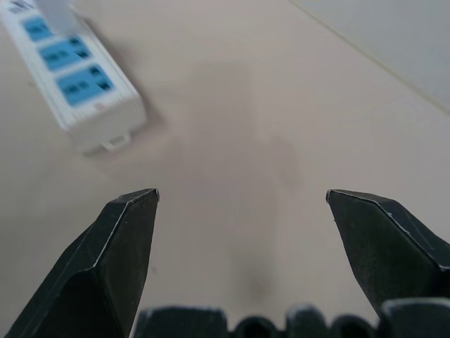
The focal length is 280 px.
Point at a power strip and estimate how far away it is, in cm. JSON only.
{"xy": [93, 100], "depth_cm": 20.0}
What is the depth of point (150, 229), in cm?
9.6
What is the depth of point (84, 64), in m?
0.22
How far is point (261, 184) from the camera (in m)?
0.21
